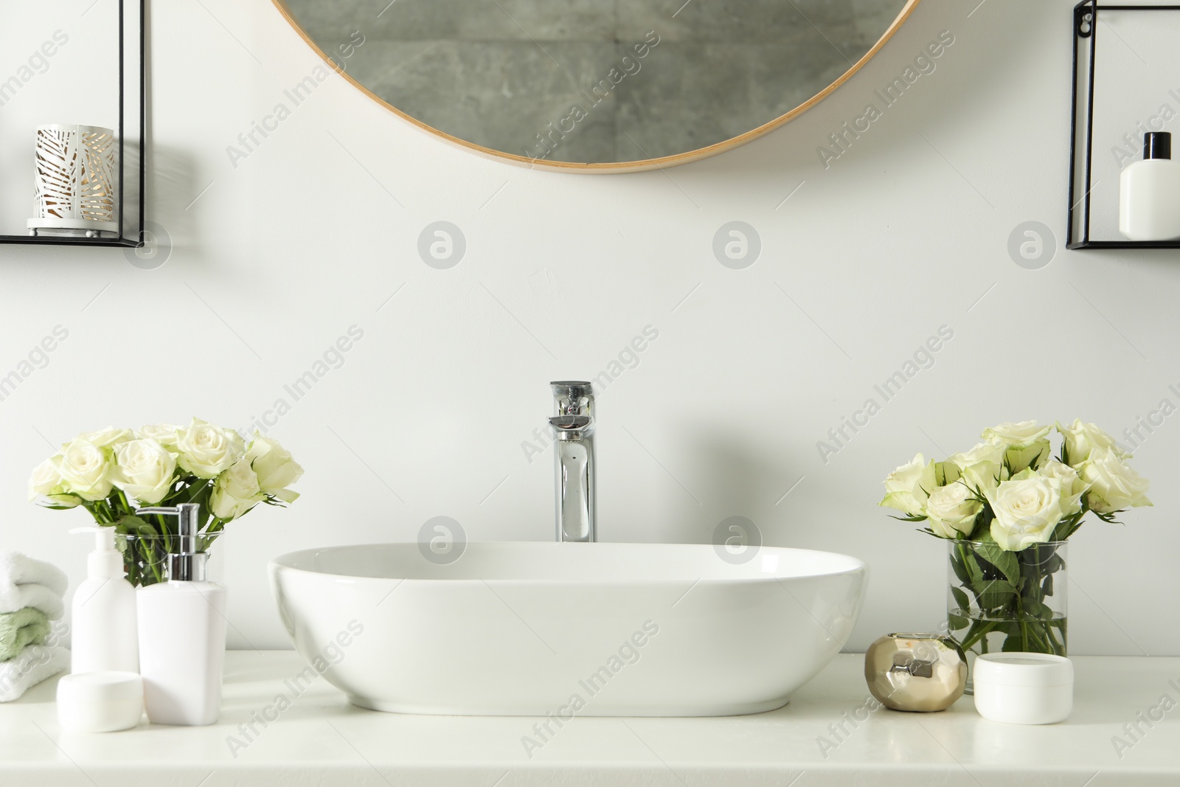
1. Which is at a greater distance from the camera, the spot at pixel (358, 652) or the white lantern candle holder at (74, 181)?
The white lantern candle holder at (74, 181) is further.
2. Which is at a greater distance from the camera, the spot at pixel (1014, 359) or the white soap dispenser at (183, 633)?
The spot at pixel (1014, 359) is further.
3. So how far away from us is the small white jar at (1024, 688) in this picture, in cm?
Roughly 102.1 centimetres from the viewpoint.
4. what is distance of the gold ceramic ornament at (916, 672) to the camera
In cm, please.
Estimated at 105.2 centimetres.
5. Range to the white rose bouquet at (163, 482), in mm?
The white rose bouquet at (163, 482) sits about 1081 millimetres away.
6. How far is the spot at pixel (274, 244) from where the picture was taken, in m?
1.349 metres, roughly.
